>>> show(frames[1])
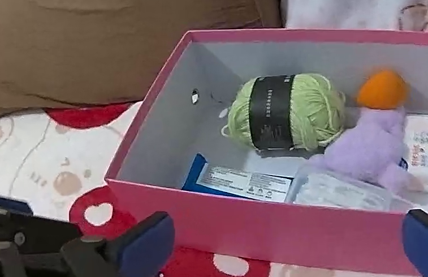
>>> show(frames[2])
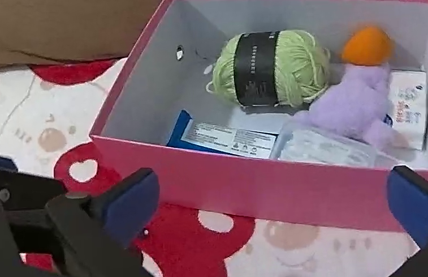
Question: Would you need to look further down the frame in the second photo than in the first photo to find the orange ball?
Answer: no

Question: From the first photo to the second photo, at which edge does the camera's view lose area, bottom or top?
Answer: top

